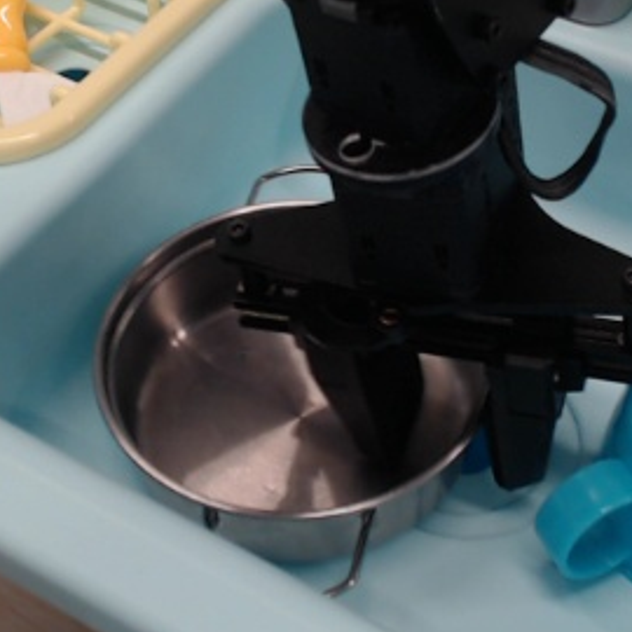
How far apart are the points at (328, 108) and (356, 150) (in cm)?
1.1
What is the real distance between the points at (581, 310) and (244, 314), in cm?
8.7
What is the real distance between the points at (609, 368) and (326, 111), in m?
0.090
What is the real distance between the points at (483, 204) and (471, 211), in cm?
0.9
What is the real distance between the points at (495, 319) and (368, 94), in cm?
7.7
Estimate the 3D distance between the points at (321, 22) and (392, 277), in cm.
6.7
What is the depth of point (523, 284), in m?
0.305
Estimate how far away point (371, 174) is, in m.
0.272
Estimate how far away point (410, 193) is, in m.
0.285
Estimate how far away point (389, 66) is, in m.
0.260
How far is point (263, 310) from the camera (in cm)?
34.1
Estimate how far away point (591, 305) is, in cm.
29.9
